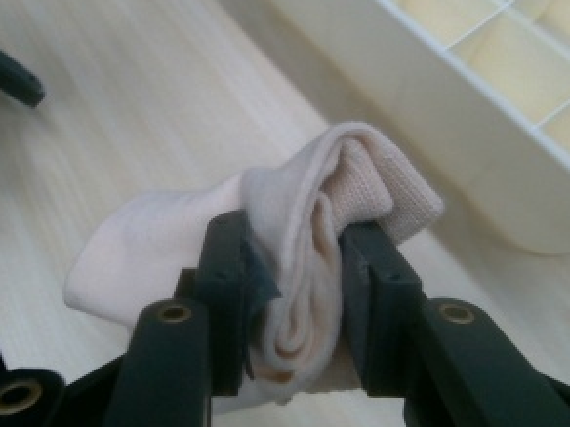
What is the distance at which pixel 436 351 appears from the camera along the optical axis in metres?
0.063

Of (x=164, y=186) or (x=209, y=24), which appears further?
(x=209, y=24)

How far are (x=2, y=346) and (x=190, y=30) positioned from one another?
0.734 feet

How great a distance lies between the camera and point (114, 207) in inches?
9.46

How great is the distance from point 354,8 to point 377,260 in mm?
166

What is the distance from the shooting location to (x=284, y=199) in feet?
0.290

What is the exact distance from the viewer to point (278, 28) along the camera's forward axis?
280mm

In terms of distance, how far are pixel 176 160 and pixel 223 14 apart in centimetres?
11.1

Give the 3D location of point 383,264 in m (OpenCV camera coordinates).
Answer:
(0.018, 0.009, 0.078)

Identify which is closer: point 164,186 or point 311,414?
point 311,414

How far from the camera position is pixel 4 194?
0.243 m

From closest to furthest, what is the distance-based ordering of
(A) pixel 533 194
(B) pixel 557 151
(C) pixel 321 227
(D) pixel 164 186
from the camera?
(C) pixel 321 227, (B) pixel 557 151, (A) pixel 533 194, (D) pixel 164 186

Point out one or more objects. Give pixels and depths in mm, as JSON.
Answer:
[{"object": "pale pink folded sock", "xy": [295, 238], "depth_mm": 84}, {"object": "white box", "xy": [463, 100], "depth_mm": 181}]

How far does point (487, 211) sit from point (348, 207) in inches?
6.15

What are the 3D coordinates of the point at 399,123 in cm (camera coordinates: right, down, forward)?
(6.3, -5.0, 24.3)

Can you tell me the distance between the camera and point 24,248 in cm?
23.2

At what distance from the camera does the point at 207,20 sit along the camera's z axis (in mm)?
283

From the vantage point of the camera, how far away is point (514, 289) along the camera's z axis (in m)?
0.224
